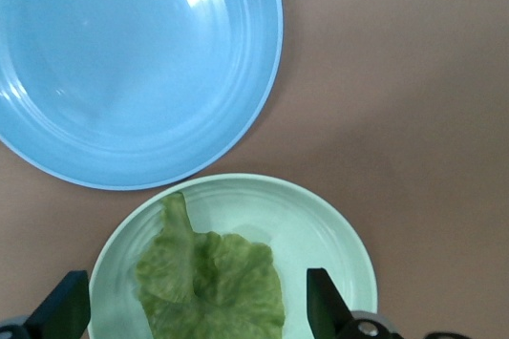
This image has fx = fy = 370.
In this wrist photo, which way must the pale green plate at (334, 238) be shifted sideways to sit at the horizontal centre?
Left
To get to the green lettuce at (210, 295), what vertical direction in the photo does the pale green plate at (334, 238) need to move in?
Down
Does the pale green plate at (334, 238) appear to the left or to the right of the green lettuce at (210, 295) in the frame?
Right
